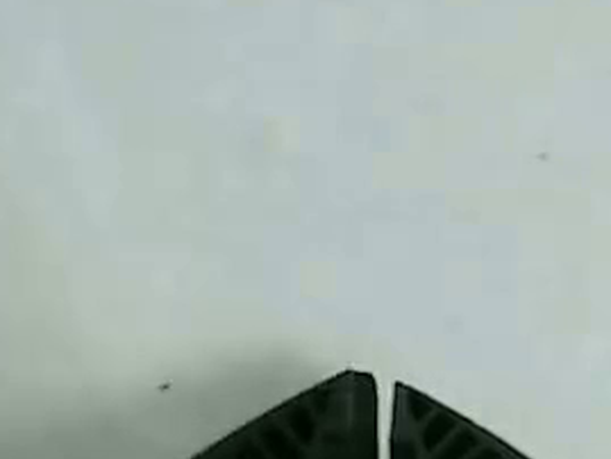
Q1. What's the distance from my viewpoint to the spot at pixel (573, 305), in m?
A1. 0.134 metres

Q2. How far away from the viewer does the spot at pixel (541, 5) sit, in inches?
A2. 5.4 inches

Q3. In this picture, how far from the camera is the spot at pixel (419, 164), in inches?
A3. 5.3 inches

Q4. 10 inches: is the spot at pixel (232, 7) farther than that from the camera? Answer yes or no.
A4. no

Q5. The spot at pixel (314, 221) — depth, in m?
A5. 0.135 metres

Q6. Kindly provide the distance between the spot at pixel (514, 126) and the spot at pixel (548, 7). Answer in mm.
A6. 17 millimetres

